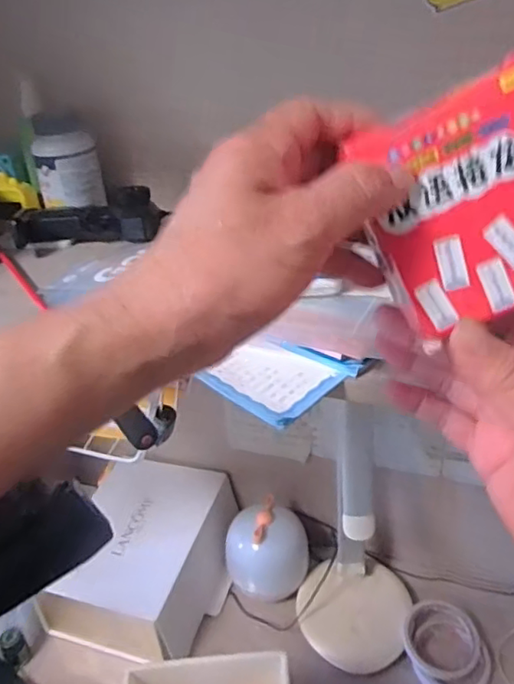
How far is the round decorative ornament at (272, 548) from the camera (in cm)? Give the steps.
Edge pixels: (264, 506), (264, 602)
Actual span ~ 13.3 cm
Apparent span = 602 - 506 = 96 px
Focal length ~ 580 px
Distance from the camera = focal length * actual span / apparent span = 580 * 13.3 / 96 = 80.4 cm
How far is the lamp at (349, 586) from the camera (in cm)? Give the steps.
Edge pixels: (368, 410), (322, 658)
Actual span ~ 30.0 cm
Apparent span = sqrt((368 - 322)**2 + (658 - 410)**2) = 252 px
Distance from the camera = focal length * actual span / apparent span = 580 * 30.0 / 252 = 69.0 cm
